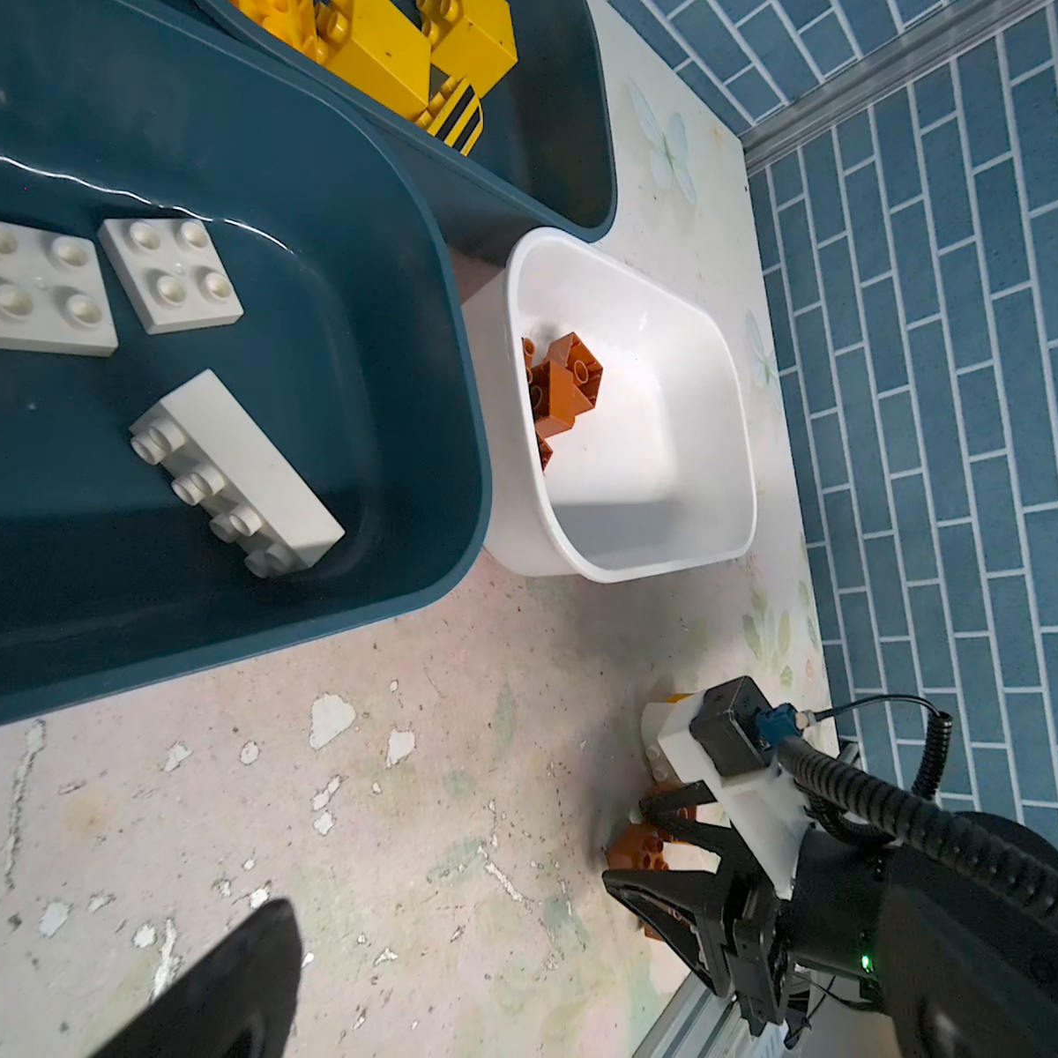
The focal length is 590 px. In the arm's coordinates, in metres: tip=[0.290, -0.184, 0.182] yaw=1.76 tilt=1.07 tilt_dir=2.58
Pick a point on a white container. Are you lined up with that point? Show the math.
White container: at (661, 477)
Spot straight below the gripper: (176, 817)
Offset right in the picture ≈ 0.298 m
Offset up in the picture ≈ 0.202 m
Picture right, in the arm's axes = (cos(yaw), sin(yaw)) = (cos(1.76), sin(1.76)) = (-0.188, 0.982)
Picture up, in the arm's axes = (-sin(yaw), cos(yaw)) = (-0.982, -0.188)
Move = offset right * picture right + offset up * picture up = 0.298 * (-0.188, 0.982) + 0.202 * (-0.982, -0.188) = (-0.254, 0.255) m
New position = tip + move = (0.290, -0.184) + (-0.254, 0.255) = (0.036, 0.071) m
Length of the move = sqrt((-0.254)^2 + 0.255^2) = 0.360 m
Lined up (within 0.02 m)? 0.360 >= 0.02, so no
